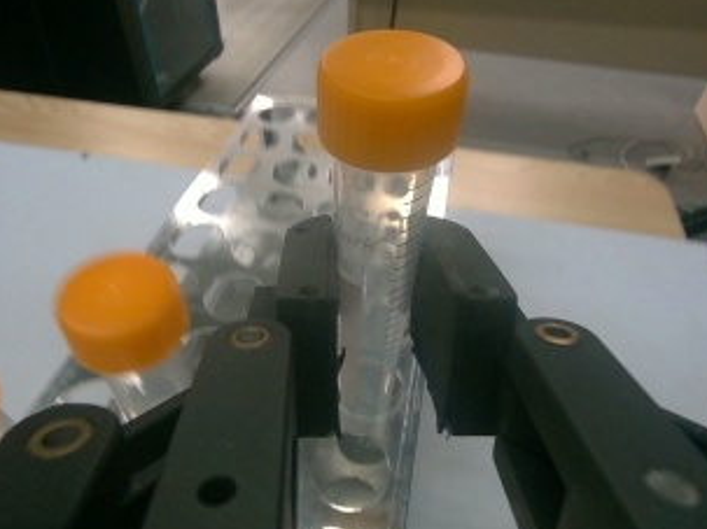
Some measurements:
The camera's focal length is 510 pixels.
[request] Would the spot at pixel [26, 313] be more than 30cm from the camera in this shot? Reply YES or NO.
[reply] NO
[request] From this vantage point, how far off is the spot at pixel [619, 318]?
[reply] roughly 25.8cm
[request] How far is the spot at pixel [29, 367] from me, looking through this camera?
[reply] roughly 22.5cm
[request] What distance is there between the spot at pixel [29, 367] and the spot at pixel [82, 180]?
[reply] roughly 14.4cm
